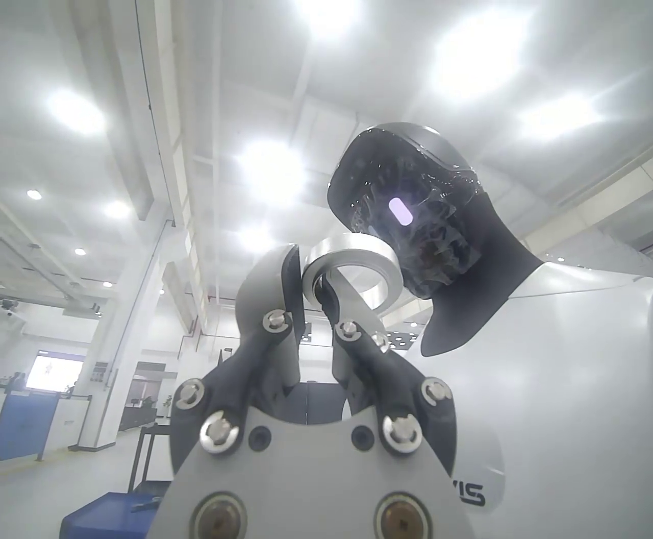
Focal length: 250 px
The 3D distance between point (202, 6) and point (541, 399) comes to 17.9 ft.
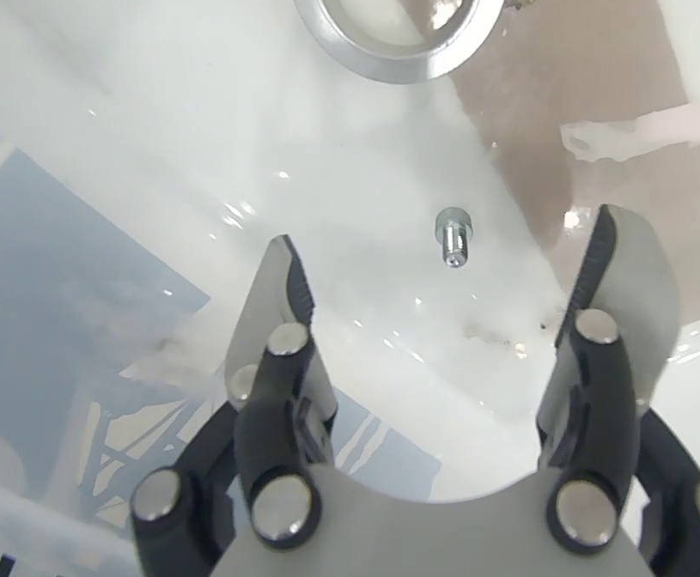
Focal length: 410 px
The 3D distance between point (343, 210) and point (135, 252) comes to 0.3 ft.
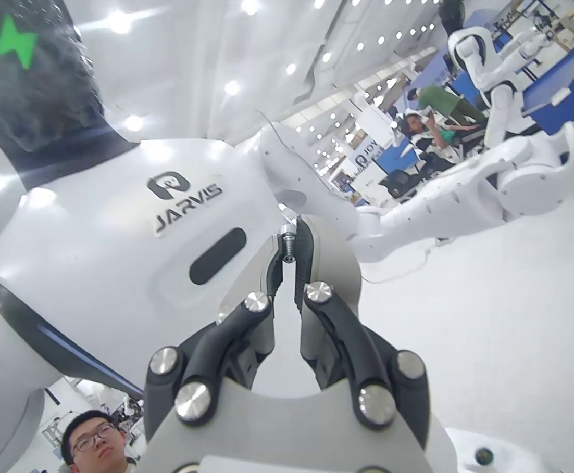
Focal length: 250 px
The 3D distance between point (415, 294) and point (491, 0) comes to 19.6 ft.
